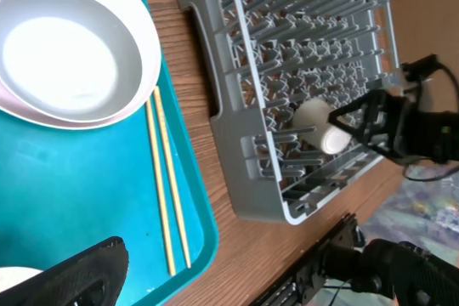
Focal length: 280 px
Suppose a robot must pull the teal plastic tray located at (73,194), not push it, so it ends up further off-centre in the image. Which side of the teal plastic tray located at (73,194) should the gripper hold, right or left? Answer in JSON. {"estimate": "left"}
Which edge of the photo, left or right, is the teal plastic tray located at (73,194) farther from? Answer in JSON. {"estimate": "right"}
